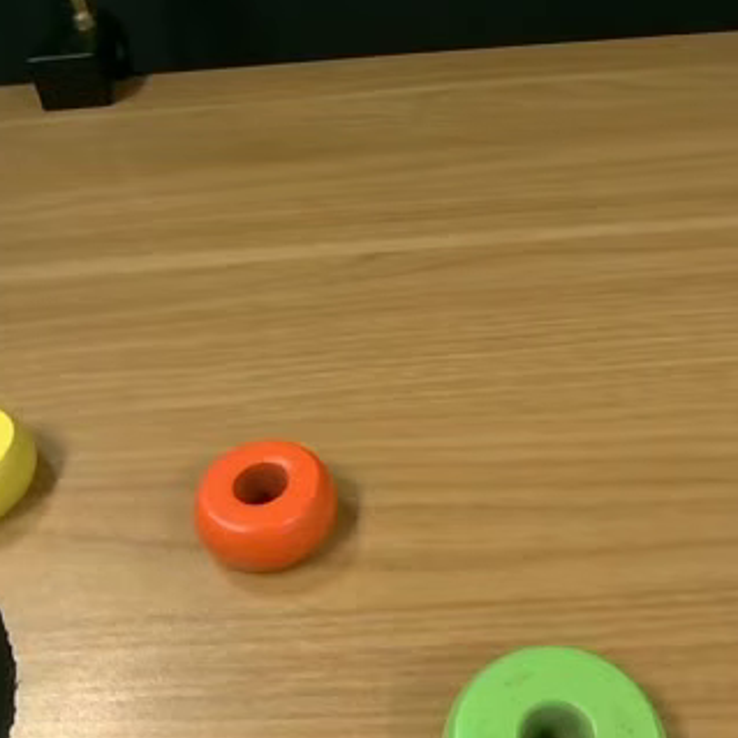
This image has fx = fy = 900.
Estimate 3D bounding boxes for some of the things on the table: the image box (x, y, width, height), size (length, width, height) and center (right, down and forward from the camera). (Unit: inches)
1. red ring: [194, 442, 144, 129], [1.6, 1.6, 0.8], [-1.3, 1.8, 11.3] in

